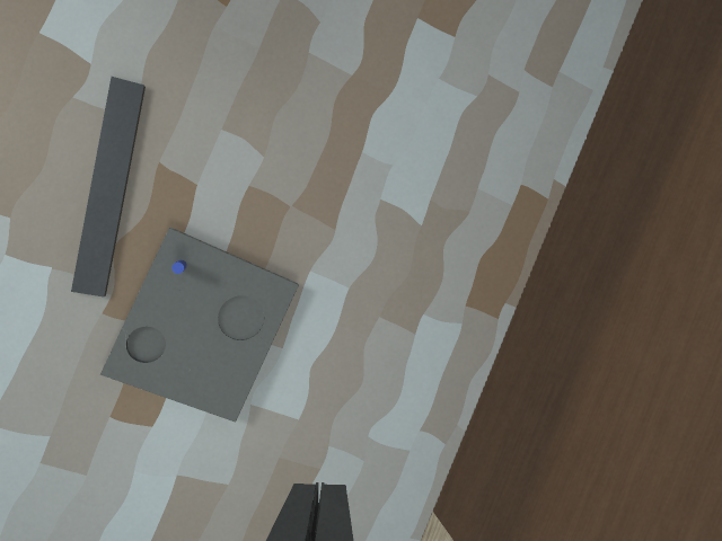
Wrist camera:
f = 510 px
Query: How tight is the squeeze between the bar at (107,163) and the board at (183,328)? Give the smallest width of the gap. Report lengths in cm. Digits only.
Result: 2
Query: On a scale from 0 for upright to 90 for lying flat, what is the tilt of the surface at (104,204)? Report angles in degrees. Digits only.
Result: 90
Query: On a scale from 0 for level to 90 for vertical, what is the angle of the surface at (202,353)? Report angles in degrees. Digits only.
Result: 0
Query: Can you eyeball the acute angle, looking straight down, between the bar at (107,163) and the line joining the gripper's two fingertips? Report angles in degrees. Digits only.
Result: 79
